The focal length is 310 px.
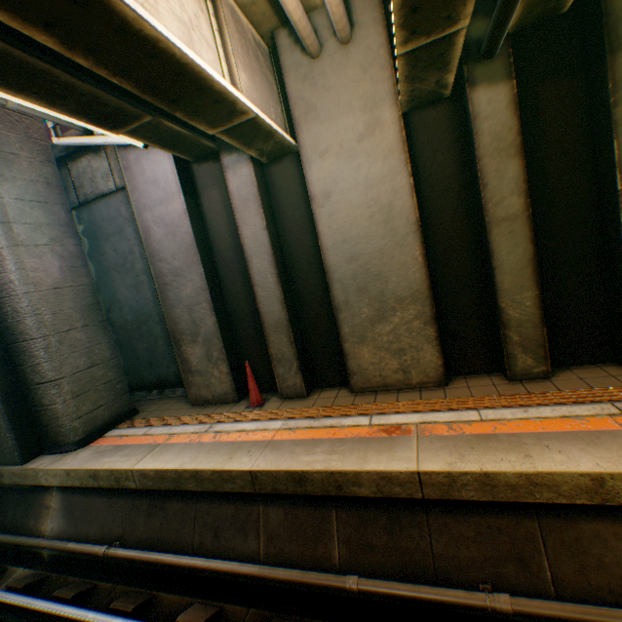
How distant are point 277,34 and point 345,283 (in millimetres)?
3793

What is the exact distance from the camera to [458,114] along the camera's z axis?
441cm

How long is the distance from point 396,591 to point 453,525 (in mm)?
841

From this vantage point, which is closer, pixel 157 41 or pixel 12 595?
pixel 157 41

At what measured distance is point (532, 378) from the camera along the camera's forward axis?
4.46 metres

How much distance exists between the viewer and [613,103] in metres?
3.63

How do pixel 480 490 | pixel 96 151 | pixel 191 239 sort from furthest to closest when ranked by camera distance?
pixel 96 151, pixel 191 239, pixel 480 490

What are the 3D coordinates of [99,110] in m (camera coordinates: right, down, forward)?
(-2.49, -2.37, 3.68)

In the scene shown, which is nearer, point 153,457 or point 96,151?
point 153,457

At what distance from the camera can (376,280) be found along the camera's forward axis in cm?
486

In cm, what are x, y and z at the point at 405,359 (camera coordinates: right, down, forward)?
(150, 77, 497)

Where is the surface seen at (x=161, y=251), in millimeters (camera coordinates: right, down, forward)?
(-2852, -1147, 5954)

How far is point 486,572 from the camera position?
2994 millimetres

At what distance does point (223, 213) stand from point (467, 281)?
437 cm

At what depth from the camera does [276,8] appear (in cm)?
419

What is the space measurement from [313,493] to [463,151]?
16.4ft

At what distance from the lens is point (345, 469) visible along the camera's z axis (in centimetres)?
349

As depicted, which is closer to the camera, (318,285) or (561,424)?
(561,424)

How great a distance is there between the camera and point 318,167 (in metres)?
4.79

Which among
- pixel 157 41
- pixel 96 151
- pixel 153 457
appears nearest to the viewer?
pixel 157 41

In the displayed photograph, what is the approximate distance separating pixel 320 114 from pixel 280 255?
7.37ft

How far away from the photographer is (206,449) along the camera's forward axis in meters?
4.60

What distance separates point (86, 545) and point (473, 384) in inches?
244
